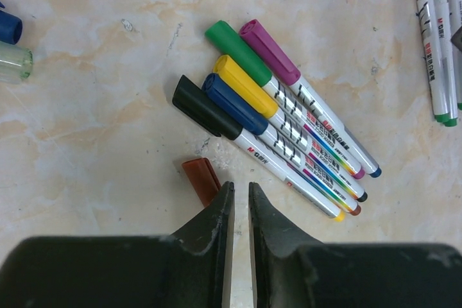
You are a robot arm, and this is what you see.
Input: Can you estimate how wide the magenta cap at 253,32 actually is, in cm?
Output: 1.1 centimetres.
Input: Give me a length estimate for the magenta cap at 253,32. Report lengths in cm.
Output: 4.3 centimetres.
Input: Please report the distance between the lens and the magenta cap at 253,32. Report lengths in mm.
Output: 145 millimetres.
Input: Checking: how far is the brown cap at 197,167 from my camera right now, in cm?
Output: 14.4 centimetres.
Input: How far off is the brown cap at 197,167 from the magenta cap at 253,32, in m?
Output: 0.076 metres.
